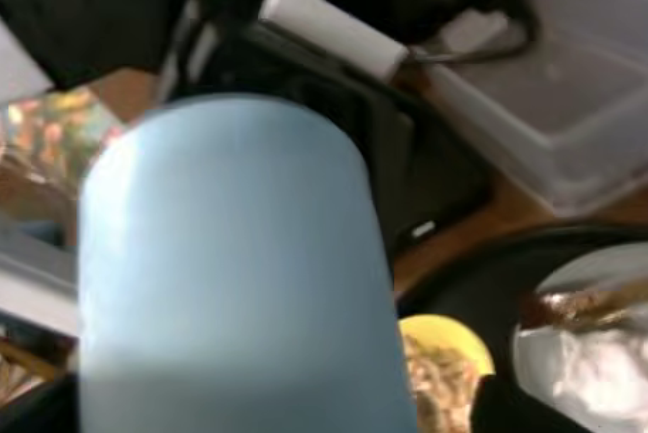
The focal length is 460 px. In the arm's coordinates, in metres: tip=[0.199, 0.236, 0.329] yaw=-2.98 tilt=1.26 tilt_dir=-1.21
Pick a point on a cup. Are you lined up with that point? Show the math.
Cup: at (240, 300)
Where the gripper would land if lowered vertically: (275, 396)
Error right in the image: about 0.011 m, after correcting for the viewing angle (in raw pixels, the point is left of the landing spot)
Error up in the image: about 0.003 m
Image right, in the arm's axes = (cos(yaw), sin(yaw)) = (cos(-2.98), sin(-2.98)) = (-0.987, -0.161)
Image up, in the arm's axes = (-sin(yaw), cos(yaw)) = (0.161, -0.987)
Move = error right * image right + error up * image up = 0.011 * (-0.987, -0.161) + 0.003 * (0.161, -0.987) = (-0.010, -0.005) m
Goal = tip + move = (0.199, 0.236) + (-0.010, -0.005) = (0.189, 0.231) m
Distance to move = sqrt((-0.010)^2 + (-0.005)^2) = 0.011 m
Lined up (within 0.02 m)? 0.011 < 0.02, so yes
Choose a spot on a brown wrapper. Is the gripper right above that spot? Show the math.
Brown wrapper: at (621, 303)
Where the gripper would land if lowered vertically: (275, 396)
Error right in the image: about 0.119 m
Error up in the image: about 0.166 m
Image right, in the arm's axes = (cos(yaw), sin(yaw)) = (cos(-2.98), sin(-2.98)) = (-0.987, -0.161)
Image up, in the arm's axes = (-sin(yaw), cos(yaw)) = (0.161, -0.987)
Move = error right * image right + error up * image up = 0.119 * (-0.987, -0.161) + 0.166 * (0.161, -0.987) = (-0.091, -0.183) m
Goal = tip + move = (0.199, 0.236) + (-0.091, -0.183) = (0.108, 0.053) m
Distance to move = sqrt((-0.091)^2 + (-0.183)^2) = 0.204 m
Lined up (within 0.02 m)? 0.204 >= 0.02, so no
